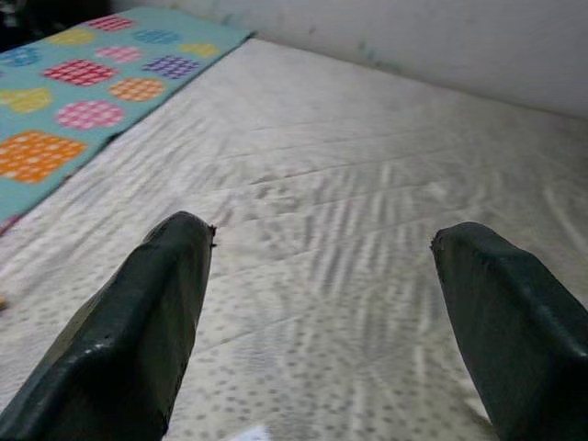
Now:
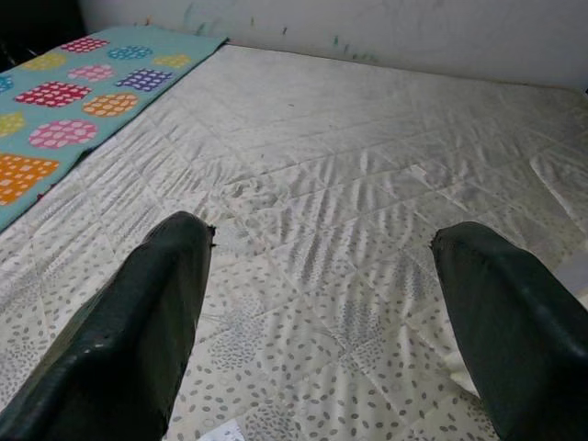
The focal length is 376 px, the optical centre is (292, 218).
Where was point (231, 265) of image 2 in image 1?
[254, 267]
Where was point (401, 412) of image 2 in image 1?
[415, 430]
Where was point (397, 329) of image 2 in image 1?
[412, 347]
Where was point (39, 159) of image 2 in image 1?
[66, 139]
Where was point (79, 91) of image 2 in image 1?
[106, 71]
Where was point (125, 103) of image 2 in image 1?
[151, 89]
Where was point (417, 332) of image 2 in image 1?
[432, 352]
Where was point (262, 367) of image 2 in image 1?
[283, 372]
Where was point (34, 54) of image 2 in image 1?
[61, 28]
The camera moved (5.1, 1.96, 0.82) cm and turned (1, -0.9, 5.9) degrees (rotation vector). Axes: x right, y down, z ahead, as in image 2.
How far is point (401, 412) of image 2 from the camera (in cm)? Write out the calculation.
Same point in image 1: (415, 430)
Lens distortion: small
Corrected for the turn = (415, 430) rotated by (-1, 0.9, -5.9) degrees = (445, 426)
Parallax in x = 445 - 401 = 44 px
Pixels from centre = 445 - 292 = 153 px
Depth = (focal length * move right - pixels from centre * move ahead) / parallax = (376 * 5.1 - 153 * 0.82) / 44 = (1917.6 - 125.46) / 44 = 1792.14 / 44 = 40.7 cm
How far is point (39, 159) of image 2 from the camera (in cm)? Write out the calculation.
Same point in image 1: (66, 139)
Lens distortion: small
Corrected for the turn = (66, 139) rotated by (-1, 0.9, -5.9) degrees = (68, 170)
Parallax in x = 68 - 39 = 29 px
Pixels from centre = 68 - 292 = -224 px
Depth = (focal length * move right - pixels from centre * move ahead) / parallax = (376 * 5.1 - (-224) * 0.82) / 29 = (1917.6 - (-183.68)) / 29 = 2101.28 / 29 = 72.5 cm
